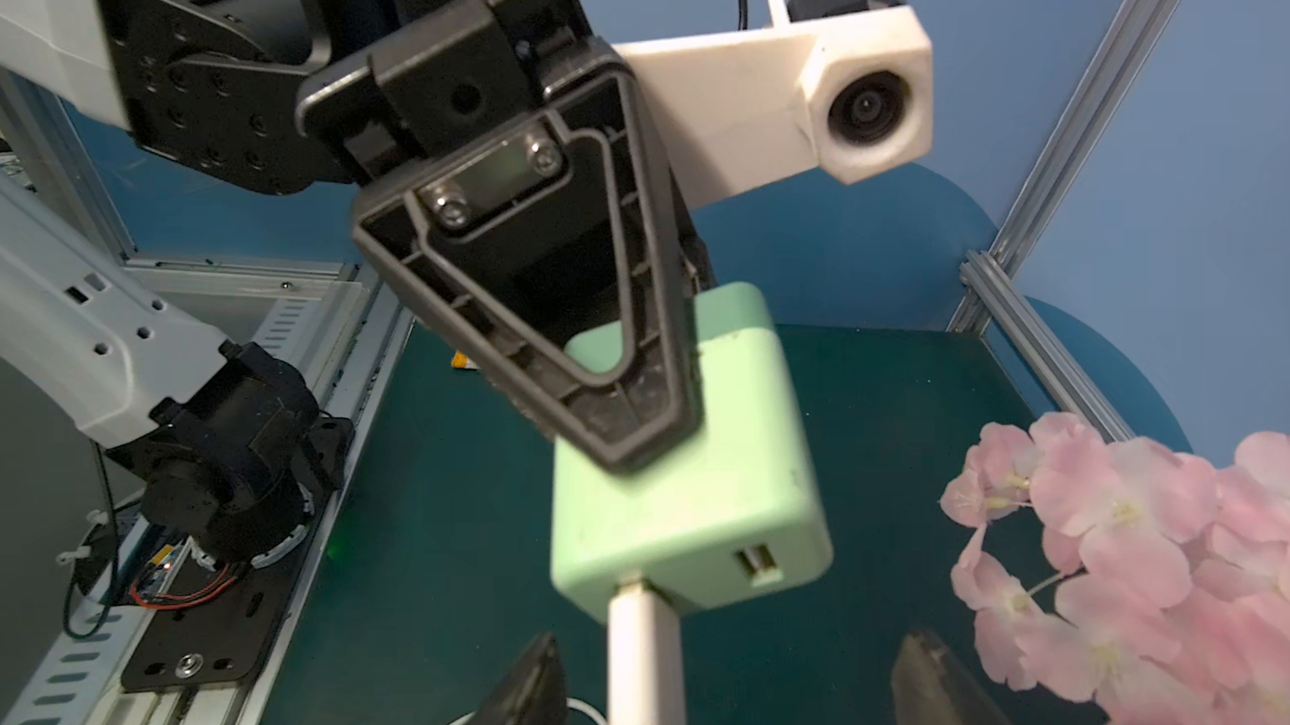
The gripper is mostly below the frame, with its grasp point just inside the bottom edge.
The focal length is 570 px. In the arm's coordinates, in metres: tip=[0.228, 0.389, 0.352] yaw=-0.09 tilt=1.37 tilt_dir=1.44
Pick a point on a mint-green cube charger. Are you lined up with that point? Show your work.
Mint-green cube charger: pixel (681, 505)
Going straight down, the gripper lands: below the picture
Error right in the picture ≈ -0.017 m
Error up in the picture ≈ 0.011 m
Picture right, in the arm's axes = (cos(yaw), sin(yaw)) = (cos(-0.09), sin(-0.09)) = (0.996, -0.090)
Picture up, in the arm's axes = (-sin(yaw), cos(yaw)) = (0.090, 0.996)
Move = error right × picture right + error up × picture up = -0.017 × (0.996, -0.090) + 0.011 × (0.090, 0.996) = (-0.016, 0.012) m
New position = tip + move = (0.228, 0.389) + (-0.016, 0.012) = (0.212, 0.401) m
Distance to move = √((-0.016)² + 0.012²) = 0.02000 m
Lined up (within 0.02 m)? 0.02000 ≥ 0.02, so no
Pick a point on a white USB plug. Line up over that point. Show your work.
White USB plug: pixel (646, 663)
Going straight down, the gripper lands: below the picture
Error right in the picture ≈ -0.019 m
Error up in the picture ≈ -0.006 m, ignoring height (the point only appears above the landing spot because of the viewpoint)
Picture right, in the arm's axes = (cos(yaw), sin(yaw)) = (cos(-0.09), sin(-0.09)) = (0.996, -0.090)
Picture up, in the arm's axes = (-sin(yaw), cos(yaw)) = (0.090, 0.996)
Move = error right × picture right + error up × picture up = -0.019 × (0.996, -0.090) + (-0.006) × (0.090, 0.996) = (-0.019, -0.004) m
New position = tip + move = (0.228, 0.389) + (-0.019, -0.004) = (0.209, 0.385) m
Distance to move = √((-0.019)² + (-0.004)²) = 0.019 m
Lined up before moving (within 0.02 m)? 0.019 < 0.02, so yes
